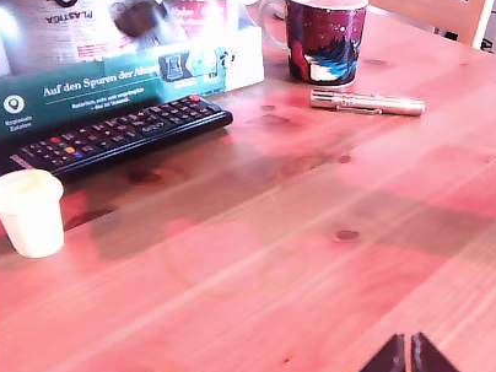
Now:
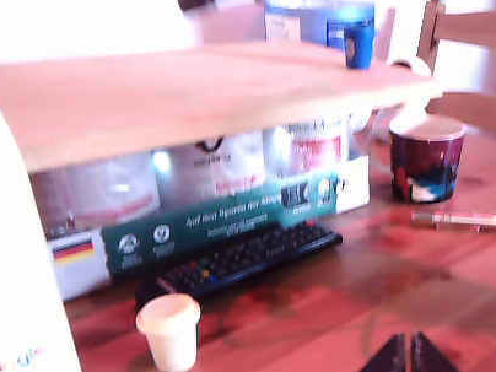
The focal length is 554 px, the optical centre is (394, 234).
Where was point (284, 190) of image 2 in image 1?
[162, 61]
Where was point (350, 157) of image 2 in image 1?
[240, 27]
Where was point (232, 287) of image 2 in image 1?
[103, 166]
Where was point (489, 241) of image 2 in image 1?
[391, 124]
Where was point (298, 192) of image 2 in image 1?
[180, 63]
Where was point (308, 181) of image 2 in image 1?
[191, 51]
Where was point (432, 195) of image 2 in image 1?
[333, 75]
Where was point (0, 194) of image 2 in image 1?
out of view
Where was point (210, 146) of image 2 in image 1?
[66, 0]
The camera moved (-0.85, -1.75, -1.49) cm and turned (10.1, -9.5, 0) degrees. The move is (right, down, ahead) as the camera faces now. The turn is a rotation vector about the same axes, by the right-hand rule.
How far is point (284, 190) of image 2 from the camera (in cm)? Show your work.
Same point in image 1: (162, 61)
Lens distortion: small
Corrected for the turn = (162, 61) rotated by (-10.1, 9.5, 0) degrees = (270, 170)
Parallax in y = 170 - 190 = -20 px
Pixels from centre = 170 - 234 = -64 px
Depth = (focal length * move down - pixels from centre * move ahead) / parallax = (554 * (-1.75) - (-64) * (-1.49)) / (-20) = (-969.5 - 95.36) / (-20) = -1064.86 / (-20) = 53.2 cm
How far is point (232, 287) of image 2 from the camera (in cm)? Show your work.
Same point in image 1: (103, 166)
Lens distortion: small
Corrected for the turn = (103, 166) rotated by (-10.1, 9.5, 0) degrees = (213, 266)
Parallax in y = 266 - 287 = -21 px
Pixels from centre = 266 - 234 = 32 px
Depth = (focal length * move down - pixels from centre * move ahead) / parallax = (554 * (-1.75) - 32 * (-1.49)) / (-21) = (-969.5 - (-47.68)) / (-21) = -921.82 / (-21) = 43.9 cm
